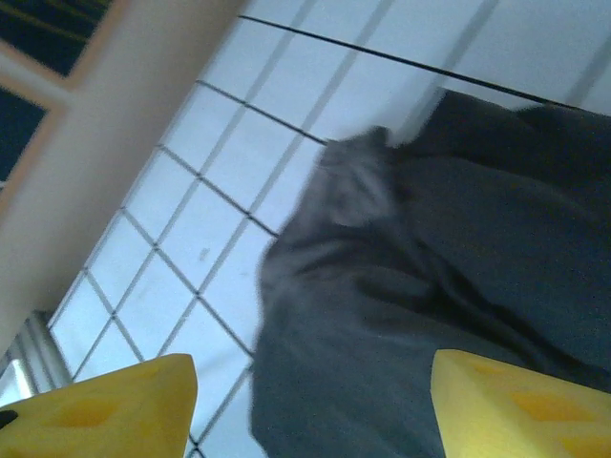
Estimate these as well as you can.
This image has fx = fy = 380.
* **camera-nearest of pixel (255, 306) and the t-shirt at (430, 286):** the t-shirt at (430, 286)
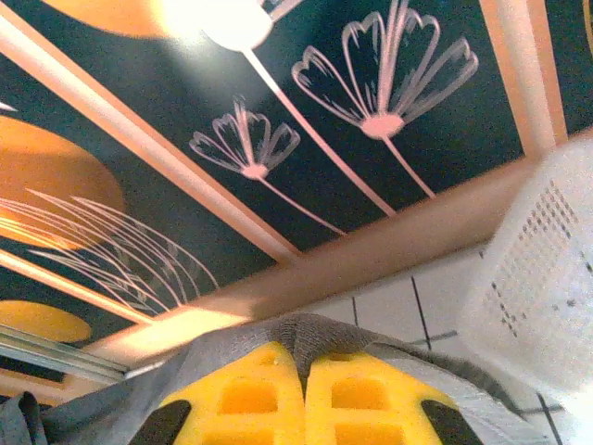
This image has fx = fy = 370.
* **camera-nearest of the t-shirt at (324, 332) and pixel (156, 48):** the t-shirt at (324, 332)
